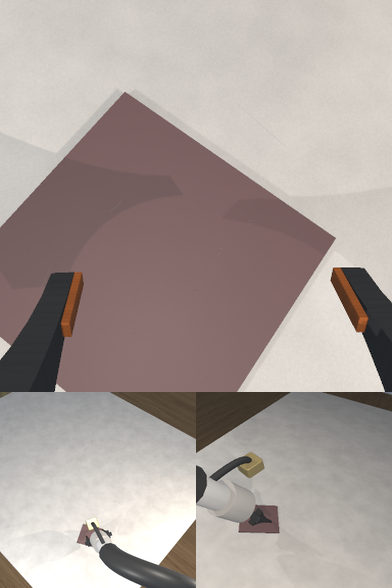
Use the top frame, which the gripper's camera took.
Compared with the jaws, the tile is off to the left.
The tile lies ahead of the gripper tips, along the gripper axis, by 0.025 m.
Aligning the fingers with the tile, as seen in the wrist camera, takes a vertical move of 0.021 m down.
